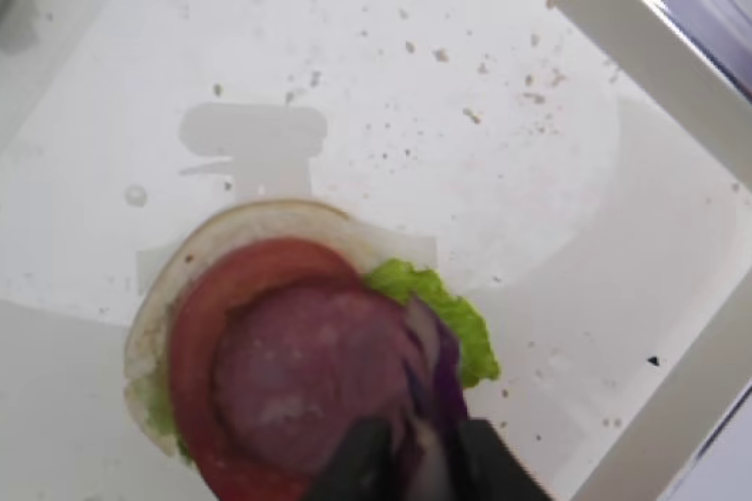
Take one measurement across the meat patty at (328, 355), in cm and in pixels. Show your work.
Real size: about 5.2 cm
Opposite edges: (231, 429), (395, 305)
Size in pixels = sqrt((395 - 231)^2 + (429 - 305)^2) = 206 px
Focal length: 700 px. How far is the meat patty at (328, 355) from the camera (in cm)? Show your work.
Distance from the camera = focal length * real size / size in pixels = 700 * 5.2 / 206 = 17.7 cm
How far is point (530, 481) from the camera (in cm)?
9.4
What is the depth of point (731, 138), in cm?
21.8
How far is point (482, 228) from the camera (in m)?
0.21
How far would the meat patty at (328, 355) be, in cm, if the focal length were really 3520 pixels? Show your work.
Distance from the camera = focal length * real size / size in pixels = 3520 * 5.2 / 206 = 88.9 cm
